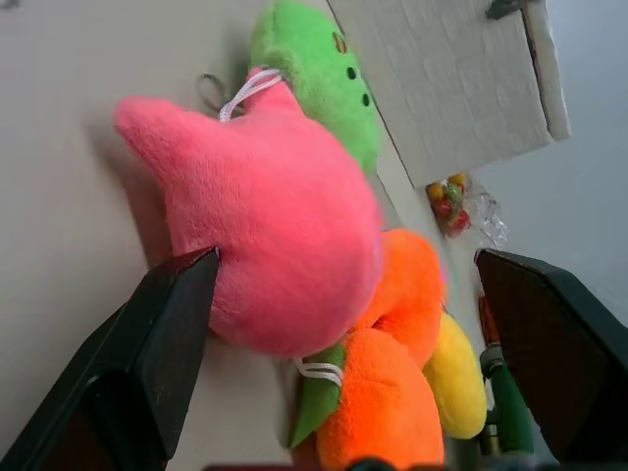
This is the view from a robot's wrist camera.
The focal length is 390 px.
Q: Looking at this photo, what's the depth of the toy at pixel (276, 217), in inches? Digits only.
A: 4.2
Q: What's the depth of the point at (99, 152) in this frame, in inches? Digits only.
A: 4.2
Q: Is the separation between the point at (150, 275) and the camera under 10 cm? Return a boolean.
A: true
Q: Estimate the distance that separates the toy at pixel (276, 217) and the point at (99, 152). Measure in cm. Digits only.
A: 5.2
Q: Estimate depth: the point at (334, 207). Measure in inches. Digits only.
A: 4.4
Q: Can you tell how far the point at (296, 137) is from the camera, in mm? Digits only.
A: 126
